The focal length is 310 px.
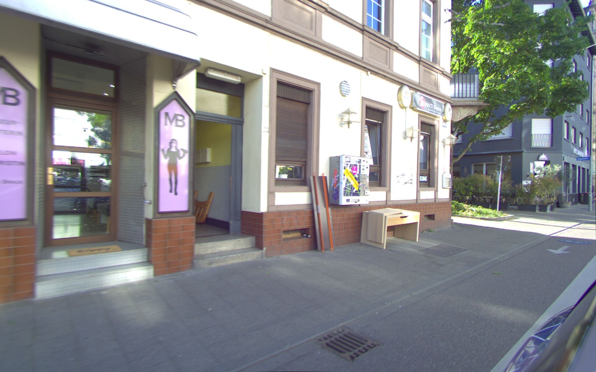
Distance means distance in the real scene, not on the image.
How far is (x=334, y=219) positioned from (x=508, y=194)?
62.4ft

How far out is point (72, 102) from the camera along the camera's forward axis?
472 centimetres

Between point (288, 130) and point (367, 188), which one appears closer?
point (288, 130)

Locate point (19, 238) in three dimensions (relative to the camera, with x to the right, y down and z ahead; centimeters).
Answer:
(-308, 60, 345)

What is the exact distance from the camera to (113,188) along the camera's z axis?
201 inches

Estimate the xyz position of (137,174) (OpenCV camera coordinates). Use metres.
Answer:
(-2.44, -0.12, 4.83)

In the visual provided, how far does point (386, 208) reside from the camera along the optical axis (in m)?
7.20

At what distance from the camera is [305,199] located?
6.38 metres

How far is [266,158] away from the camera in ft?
18.8

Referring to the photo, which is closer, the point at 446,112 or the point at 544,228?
the point at 446,112

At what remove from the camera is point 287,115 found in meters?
6.26

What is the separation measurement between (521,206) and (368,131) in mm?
16462

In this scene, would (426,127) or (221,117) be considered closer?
(221,117)

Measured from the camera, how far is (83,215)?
7320mm

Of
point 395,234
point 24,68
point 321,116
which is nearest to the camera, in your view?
point 24,68

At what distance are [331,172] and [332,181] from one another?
20 cm

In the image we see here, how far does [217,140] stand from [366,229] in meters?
4.06

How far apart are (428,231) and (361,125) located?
3864 mm

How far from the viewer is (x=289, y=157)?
20.6 feet

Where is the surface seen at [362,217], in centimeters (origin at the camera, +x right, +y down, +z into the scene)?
(164, 81, 739)

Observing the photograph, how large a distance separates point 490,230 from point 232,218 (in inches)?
326

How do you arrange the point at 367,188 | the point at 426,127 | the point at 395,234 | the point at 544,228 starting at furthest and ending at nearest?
the point at 544,228 > the point at 426,127 > the point at 395,234 > the point at 367,188

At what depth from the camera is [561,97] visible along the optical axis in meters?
14.0
